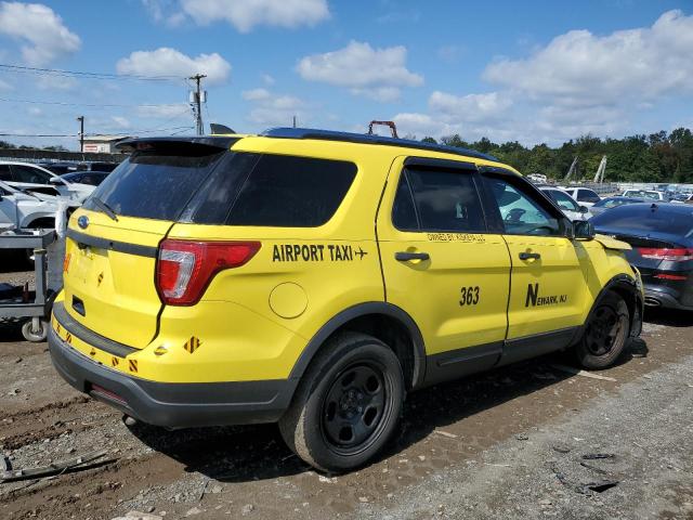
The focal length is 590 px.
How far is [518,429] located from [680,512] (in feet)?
3.93

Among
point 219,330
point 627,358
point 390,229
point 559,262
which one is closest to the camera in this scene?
point 219,330

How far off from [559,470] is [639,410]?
1.52 metres

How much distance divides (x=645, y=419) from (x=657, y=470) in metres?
0.91

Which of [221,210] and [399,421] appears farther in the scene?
[399,421]

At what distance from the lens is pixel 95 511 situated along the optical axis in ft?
9.88

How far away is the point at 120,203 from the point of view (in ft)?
11.0

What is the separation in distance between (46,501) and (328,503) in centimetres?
148

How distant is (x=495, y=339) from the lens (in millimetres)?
4234

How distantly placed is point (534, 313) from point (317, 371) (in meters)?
2.15

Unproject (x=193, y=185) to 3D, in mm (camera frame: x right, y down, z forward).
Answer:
(-789, -382, 3041)

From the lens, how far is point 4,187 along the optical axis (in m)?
11.0

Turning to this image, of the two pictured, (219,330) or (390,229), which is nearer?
(219,330)

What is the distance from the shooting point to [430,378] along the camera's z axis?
3861 mm

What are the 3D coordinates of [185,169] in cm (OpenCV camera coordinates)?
(-86, -49, 317)

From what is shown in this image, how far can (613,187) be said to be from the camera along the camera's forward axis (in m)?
59.3

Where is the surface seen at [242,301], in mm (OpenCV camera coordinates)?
(-508, 202, 2867)

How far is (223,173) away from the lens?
302cm

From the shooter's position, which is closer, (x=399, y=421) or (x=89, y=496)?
(x=89, y=496)

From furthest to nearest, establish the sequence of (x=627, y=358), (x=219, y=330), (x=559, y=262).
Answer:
(x=627, y=358), (x=559, y=262), (x=219, y=330)

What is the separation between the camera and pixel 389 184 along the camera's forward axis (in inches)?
142

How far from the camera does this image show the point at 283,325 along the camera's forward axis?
2.99 meters

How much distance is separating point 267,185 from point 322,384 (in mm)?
1103
